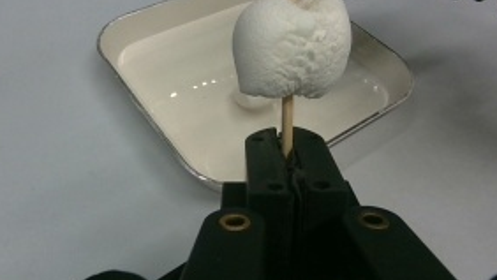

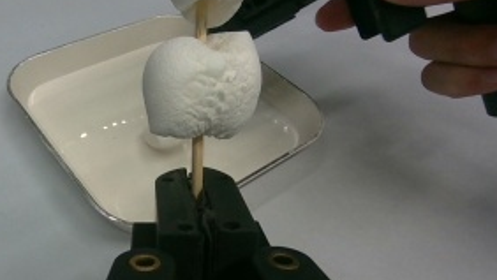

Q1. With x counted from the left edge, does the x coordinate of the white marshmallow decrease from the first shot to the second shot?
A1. yes

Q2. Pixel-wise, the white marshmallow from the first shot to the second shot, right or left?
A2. left

